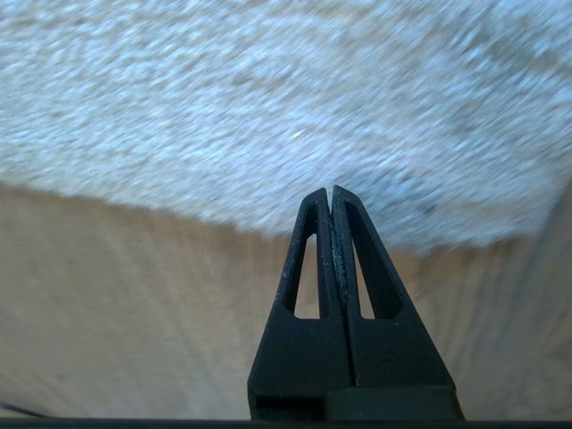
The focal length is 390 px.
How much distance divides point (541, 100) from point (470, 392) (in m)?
0.28

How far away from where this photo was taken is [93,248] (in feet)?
0.83

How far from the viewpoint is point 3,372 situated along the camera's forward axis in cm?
45.8

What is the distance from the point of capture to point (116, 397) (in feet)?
1.51

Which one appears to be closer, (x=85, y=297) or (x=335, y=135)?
(x=335, y=135)

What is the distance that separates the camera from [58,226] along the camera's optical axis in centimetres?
24.1

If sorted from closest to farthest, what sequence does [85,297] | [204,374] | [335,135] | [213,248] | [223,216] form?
[335,135] < [223,216] < [213,248] < [85,297] < [204,374]

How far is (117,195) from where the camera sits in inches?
7.80

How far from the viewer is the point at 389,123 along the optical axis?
14.9cm

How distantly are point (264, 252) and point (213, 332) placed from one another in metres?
0.12

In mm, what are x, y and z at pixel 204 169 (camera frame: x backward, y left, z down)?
(-179, 37, -21)

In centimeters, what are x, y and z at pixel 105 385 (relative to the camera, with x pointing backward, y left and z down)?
(-43.3, 20.2, 19.1)

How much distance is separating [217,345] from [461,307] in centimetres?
19.6

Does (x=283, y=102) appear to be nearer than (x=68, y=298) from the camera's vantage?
Yes

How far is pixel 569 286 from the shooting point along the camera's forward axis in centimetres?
21.3

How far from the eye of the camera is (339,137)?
0.16 meters

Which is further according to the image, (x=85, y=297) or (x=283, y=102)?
(x=85, y=297)

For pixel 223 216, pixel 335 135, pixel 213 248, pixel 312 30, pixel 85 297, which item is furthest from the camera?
pixel 85 297

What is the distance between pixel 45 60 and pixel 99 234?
113 millimetres

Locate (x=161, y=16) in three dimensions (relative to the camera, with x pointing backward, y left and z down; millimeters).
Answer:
(-141, 45, -71)

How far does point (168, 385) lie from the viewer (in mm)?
405

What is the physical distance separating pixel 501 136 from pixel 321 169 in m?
0.07

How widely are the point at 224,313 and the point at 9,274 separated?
16.4 centimetres
